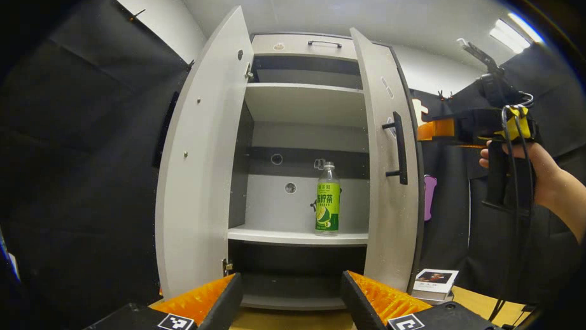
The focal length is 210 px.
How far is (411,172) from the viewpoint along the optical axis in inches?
15.94

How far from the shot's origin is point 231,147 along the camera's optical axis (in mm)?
448

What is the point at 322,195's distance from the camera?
0.499m

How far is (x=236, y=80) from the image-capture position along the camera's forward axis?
0.439 m

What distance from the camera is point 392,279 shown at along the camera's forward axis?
0.301 m

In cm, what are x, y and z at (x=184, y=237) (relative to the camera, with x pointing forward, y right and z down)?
(22.9, -14.6, 10.6)

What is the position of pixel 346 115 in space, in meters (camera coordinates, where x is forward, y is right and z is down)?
(0.687, 0.188, -0.201)

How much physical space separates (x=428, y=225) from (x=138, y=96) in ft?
4.961

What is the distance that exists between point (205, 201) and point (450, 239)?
112.6cm

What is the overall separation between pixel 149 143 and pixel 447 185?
1449 millimetres

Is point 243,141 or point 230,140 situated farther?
point 243,141

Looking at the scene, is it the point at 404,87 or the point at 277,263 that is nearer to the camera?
the point at 404,87

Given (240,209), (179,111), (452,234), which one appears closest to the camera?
(179,111)

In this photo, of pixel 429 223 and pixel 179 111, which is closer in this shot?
pixel 179 111

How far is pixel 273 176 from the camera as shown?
2.411 ft

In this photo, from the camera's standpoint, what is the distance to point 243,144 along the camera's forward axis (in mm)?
621

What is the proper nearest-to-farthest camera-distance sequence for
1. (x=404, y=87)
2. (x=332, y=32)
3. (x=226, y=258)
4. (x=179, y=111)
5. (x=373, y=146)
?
1. (x=179, y=111)
2. (x=373, y=146)
3. (x=226, y=258)
4. (x=404, y=87)
5. (x=332, y=32)

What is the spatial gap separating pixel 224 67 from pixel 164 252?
1.233ft

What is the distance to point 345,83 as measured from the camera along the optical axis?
0.714m

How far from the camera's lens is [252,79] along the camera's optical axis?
0.573m

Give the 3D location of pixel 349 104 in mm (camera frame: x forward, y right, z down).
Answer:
(612, 180, -222)

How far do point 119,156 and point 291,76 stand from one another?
75.5cm

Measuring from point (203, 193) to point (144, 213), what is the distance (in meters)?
0.638
